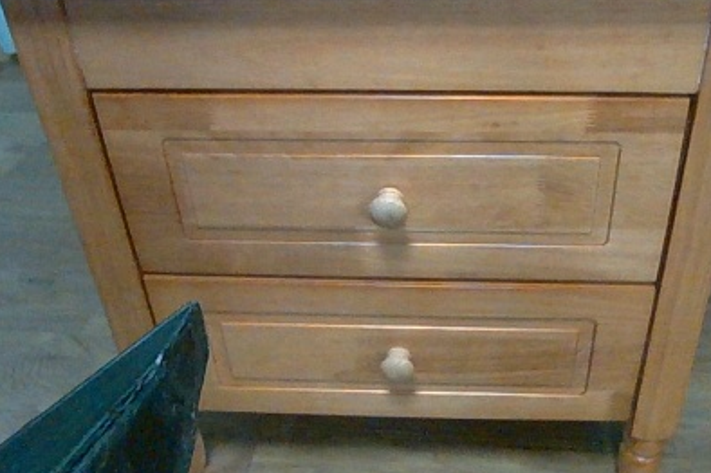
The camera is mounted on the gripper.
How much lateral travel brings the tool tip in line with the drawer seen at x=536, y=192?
right: 2.4 in
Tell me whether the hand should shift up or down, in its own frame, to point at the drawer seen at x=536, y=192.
down
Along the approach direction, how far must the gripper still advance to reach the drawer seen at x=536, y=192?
approx. 12.6 in
